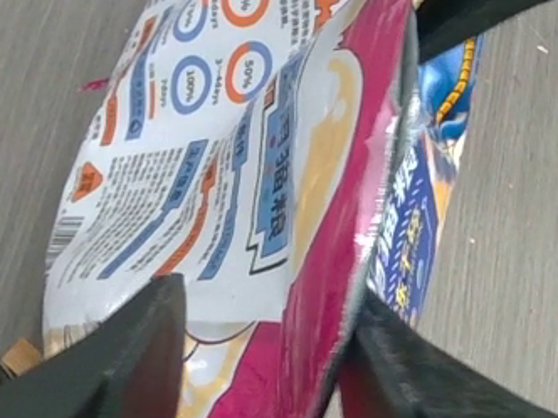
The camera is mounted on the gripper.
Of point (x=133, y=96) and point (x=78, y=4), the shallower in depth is point (x=133, y=96).
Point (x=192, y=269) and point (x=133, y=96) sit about 137 millimeters from each other.
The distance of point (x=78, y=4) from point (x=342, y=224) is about 386 millimeters.
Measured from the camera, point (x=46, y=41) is 456 millimeters away.
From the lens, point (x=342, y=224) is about 134 millimeters away.
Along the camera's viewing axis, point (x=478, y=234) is 475 millimeters out.
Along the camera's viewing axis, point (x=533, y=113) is 509 millimeters out.
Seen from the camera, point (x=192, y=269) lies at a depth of 212 millimeters.
